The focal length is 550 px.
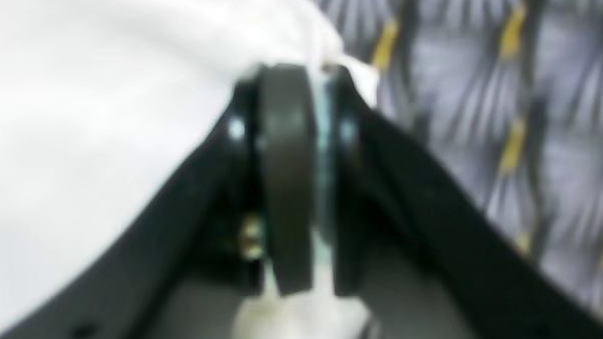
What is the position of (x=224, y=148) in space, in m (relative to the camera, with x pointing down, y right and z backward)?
(-0.004, -0.013, -0.091)

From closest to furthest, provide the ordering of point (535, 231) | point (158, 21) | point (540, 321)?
point (540, 321)
point (158, 21)
point (535, 231)

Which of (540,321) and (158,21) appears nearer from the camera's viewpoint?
(540,321)

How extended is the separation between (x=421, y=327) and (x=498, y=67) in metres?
0.069

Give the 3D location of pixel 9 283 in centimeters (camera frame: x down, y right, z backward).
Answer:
(2.3, -5.9, -11.3)

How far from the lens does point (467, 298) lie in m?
0.063

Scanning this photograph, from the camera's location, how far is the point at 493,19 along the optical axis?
0.118m

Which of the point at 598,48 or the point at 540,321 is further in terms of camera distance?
the point at 598,48

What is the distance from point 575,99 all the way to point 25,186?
121mm

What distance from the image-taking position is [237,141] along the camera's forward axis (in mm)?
93

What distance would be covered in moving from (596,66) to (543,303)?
0.270ft

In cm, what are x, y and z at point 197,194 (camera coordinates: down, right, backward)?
(0.4, -1.5, -8.3)

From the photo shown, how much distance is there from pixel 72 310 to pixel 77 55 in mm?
63

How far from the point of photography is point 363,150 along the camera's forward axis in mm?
92

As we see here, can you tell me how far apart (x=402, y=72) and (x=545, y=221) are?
51 mm

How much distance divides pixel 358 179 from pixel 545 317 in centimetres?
3.7

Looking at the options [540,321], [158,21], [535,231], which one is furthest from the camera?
[535,231]

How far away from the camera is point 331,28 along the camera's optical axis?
0.114 m

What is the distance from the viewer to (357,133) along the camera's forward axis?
0.095 m

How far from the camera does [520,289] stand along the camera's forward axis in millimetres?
65

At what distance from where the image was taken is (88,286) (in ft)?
0.220

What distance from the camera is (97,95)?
0.359ft
